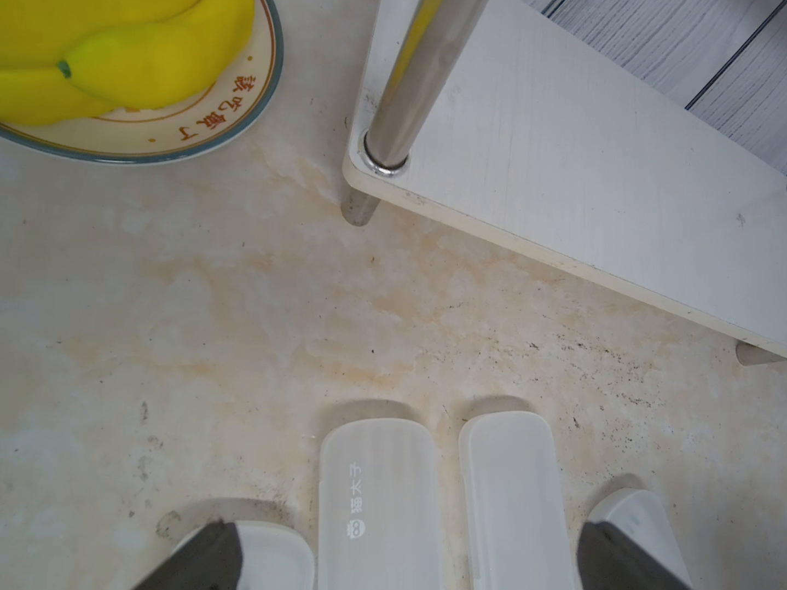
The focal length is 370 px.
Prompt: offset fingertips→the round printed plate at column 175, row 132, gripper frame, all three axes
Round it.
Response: 13 centimeters to the left, 8 centimeters up, 18 centimeters forward

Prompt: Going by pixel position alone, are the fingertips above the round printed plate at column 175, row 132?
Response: no

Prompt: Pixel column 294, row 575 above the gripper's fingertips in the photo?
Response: no

